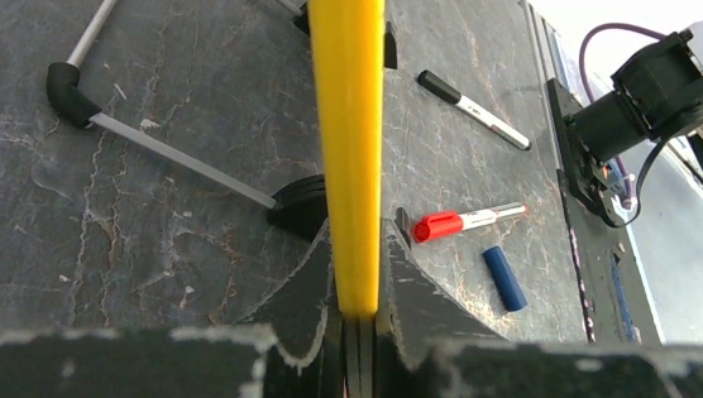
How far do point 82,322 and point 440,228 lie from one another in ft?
0.645

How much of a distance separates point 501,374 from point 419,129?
0.352 meters

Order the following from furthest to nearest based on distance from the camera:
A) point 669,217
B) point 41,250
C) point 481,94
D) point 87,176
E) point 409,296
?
point 669,217 > point 481,94 > point 87,176 > point 41,250 > point 409,296

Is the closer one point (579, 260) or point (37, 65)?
point (37, 65)

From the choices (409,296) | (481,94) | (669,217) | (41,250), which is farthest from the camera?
(669,217)

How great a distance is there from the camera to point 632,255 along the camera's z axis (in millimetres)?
545

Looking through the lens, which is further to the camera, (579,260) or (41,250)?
(579,260)

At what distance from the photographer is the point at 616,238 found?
54.2 cm

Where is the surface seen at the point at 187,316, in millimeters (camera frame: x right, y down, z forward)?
(-58, 41, 199)

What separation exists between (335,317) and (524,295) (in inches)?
11.08

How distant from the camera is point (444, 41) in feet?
1.626

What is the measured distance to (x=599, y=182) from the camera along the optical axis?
0.554 metres

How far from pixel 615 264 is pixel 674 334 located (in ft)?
0.308

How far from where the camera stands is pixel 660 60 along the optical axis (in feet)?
1.641

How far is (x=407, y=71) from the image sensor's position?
41.1 centimetres

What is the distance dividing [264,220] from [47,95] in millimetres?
97

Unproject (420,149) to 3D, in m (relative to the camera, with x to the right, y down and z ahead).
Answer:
(0.046, -0.033, 0.366)

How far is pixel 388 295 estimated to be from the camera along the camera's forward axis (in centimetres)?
9.6

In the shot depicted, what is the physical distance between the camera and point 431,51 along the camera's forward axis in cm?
46.0

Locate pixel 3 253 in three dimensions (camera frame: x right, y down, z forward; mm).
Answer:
(-104, 16, 168)

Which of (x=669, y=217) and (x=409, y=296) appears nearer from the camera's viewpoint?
(x=409, y=296)

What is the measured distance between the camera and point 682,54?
1.610 ft

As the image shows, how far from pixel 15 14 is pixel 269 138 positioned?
11.6 centimetres
